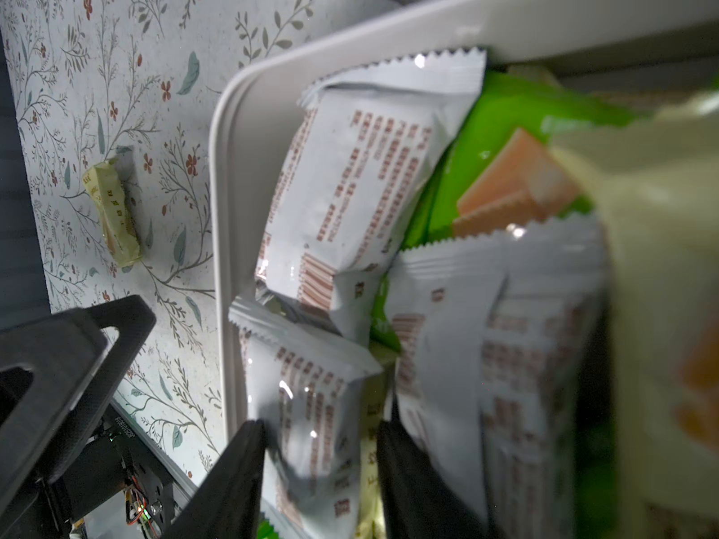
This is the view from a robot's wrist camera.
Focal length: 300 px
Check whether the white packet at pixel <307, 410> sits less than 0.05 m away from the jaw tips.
yep

